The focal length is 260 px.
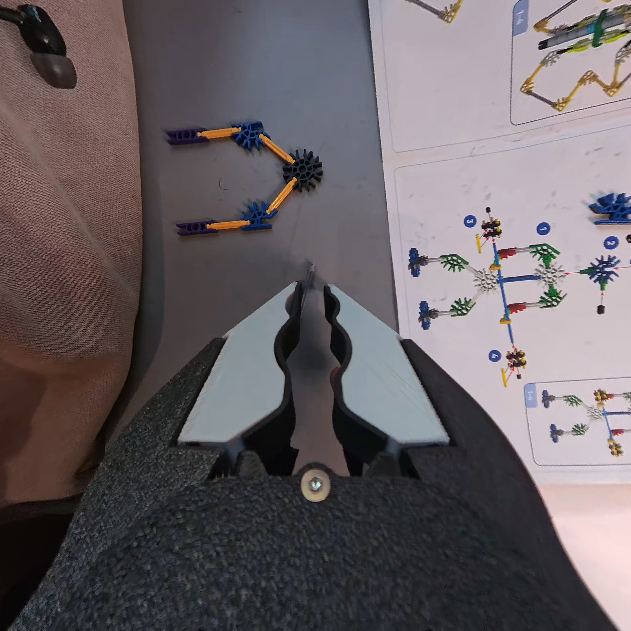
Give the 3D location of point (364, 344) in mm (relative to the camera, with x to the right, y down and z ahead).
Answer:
(17, 10, 94)

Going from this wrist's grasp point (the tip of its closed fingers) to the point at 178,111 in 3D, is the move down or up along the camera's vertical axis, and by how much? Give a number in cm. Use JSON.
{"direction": "up", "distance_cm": 10.5}

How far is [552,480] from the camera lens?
0.495 feet

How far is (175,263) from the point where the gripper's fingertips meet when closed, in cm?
8.5

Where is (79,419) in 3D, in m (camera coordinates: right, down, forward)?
(-0.126, 0.056, 0.141)

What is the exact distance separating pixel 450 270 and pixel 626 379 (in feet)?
0.374

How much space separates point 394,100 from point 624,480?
9.84 inches

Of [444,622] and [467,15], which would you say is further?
[467,15]

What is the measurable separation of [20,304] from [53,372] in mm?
38

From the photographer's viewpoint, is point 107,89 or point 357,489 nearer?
point 357,489

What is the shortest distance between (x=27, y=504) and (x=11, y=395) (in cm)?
10.8

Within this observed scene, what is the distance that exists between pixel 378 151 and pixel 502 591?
175 mm

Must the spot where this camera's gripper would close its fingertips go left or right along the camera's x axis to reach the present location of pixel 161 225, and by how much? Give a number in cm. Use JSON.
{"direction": "left", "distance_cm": 9.2}

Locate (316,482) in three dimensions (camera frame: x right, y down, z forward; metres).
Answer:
(0.000, 0.033, 0.053)

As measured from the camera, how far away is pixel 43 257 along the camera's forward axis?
109 millimetres

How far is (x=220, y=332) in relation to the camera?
158 millimetres

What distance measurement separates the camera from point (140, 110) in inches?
6.17

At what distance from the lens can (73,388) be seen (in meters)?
0.135

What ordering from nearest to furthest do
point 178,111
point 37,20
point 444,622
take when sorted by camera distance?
point 444,622 → point 37,20 → point 178,111

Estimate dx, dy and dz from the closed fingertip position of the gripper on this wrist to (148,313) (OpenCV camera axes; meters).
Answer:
(-0.101, 0.013, 0.007)

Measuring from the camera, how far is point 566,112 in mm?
145

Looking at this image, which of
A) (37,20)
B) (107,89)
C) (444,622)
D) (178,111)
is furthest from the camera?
(178,111)

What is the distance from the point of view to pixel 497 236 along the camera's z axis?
0.489 ft

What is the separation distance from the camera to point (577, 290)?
14.8 centimetres

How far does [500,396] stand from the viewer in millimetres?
152

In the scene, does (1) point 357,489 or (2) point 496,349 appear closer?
(1) point 357,489

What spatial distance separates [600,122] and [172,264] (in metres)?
0.253
